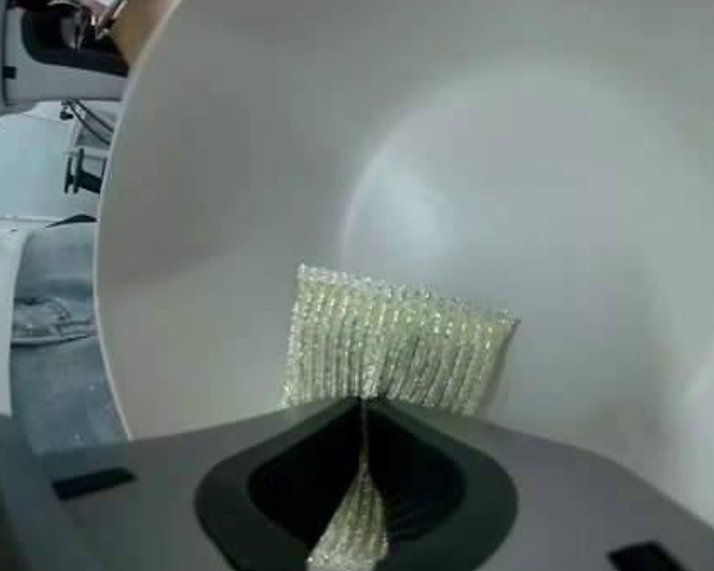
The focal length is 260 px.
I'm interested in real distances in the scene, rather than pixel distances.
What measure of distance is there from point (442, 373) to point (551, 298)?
59 millimetres

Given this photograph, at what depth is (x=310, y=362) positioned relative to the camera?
0.123 meters

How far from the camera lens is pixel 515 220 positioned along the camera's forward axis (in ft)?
0.333

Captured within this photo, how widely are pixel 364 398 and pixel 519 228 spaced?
0.106 metres

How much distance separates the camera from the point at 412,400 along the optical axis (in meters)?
0.115

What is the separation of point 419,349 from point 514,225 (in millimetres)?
72

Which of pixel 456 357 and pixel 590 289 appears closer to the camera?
pixel 590 289

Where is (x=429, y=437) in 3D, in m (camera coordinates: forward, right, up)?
(0.075, 0.023, -0.050)

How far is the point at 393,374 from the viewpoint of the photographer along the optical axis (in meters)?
0.118

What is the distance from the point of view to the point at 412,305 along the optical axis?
0.120m

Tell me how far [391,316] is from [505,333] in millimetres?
57

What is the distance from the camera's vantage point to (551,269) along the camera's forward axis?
92 mm

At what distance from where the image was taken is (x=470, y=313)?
0.115 m

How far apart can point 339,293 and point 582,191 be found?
119mm

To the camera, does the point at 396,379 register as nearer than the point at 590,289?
No

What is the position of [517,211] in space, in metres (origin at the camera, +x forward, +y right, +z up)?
(0.101, 0.072, 0.033)

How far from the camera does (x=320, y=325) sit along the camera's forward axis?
4.88 inches

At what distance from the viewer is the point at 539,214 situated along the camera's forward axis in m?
0.095

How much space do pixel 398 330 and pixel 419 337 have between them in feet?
0.034

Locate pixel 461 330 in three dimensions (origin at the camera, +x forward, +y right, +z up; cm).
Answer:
(11.5, 4.9, -2.2)
